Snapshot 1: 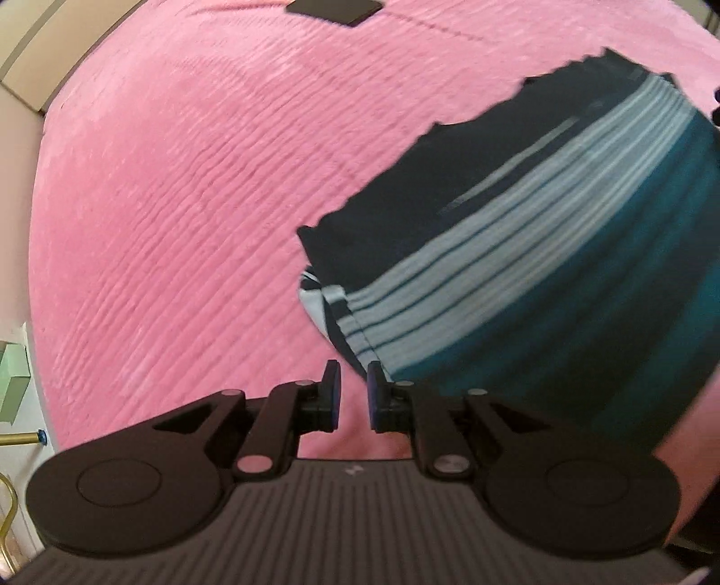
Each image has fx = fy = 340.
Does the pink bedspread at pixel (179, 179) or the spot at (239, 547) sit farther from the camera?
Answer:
the pink bedspread at pixel (179, 179)
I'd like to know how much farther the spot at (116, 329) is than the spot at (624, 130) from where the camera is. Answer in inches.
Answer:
4.4 inches
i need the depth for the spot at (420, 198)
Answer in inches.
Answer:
9.6 inches
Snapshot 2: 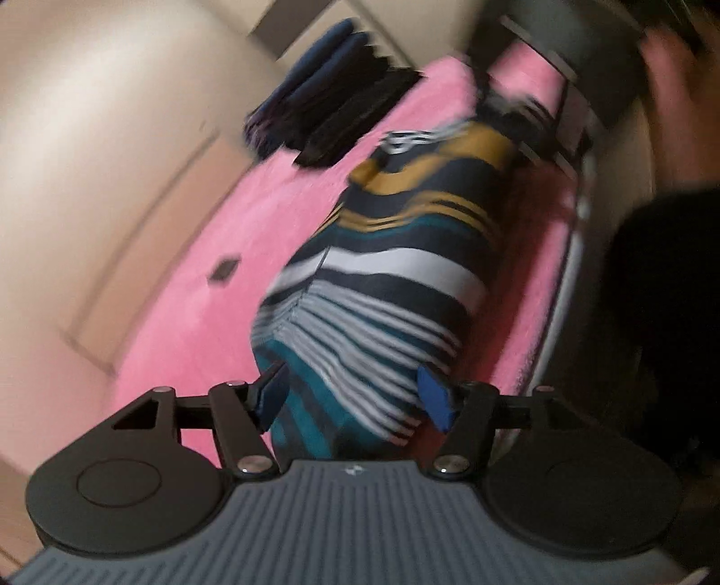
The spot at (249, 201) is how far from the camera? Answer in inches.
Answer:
41.6 inches
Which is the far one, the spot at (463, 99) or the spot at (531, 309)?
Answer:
the spot at (463, 99)
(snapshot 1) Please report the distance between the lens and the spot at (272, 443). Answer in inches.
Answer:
2.8 inches
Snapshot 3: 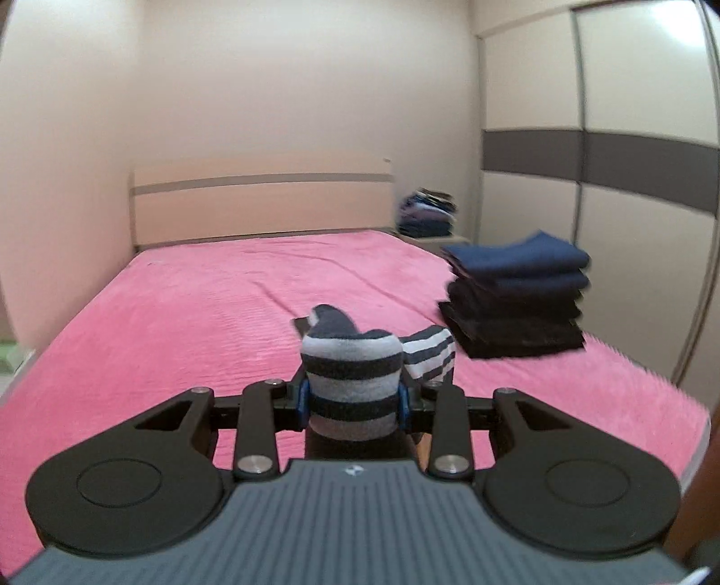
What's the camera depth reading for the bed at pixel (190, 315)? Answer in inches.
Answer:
29.7 inches
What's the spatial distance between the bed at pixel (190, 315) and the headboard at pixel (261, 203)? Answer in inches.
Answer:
34.6 inches
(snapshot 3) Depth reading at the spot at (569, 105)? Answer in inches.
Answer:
50.6 inches
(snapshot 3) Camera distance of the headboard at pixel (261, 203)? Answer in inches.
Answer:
58.6 inches
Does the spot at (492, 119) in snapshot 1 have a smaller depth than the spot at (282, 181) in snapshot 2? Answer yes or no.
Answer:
yes
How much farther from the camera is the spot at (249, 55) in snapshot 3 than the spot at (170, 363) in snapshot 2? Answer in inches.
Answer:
23.5 inches
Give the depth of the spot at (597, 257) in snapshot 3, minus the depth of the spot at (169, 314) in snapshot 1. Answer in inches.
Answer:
45.8 inches
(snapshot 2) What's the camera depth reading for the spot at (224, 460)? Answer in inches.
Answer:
2.5 inches
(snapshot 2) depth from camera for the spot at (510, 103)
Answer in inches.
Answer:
7.4 inches
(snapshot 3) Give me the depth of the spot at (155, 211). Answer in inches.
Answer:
49.7 inches
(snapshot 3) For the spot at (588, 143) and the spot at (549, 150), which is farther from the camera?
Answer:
the spot at (549, 150)
